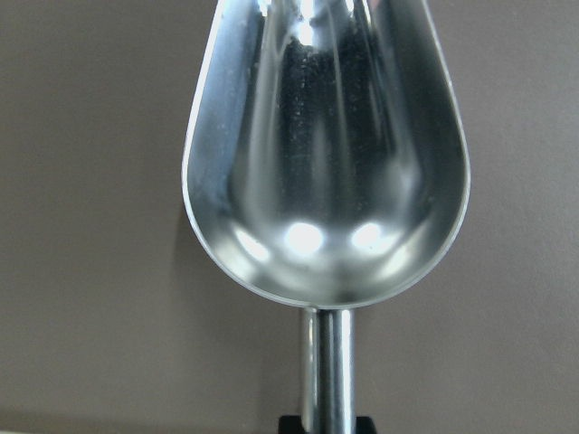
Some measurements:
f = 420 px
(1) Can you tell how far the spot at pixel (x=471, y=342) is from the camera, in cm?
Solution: Around 19.9 cm.
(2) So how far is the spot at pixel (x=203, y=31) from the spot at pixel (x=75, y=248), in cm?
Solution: Around 12.0 cm.
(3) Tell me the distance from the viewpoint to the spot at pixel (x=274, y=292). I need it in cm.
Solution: Around 13.6 cm.
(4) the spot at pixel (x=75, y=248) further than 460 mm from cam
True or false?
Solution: False.
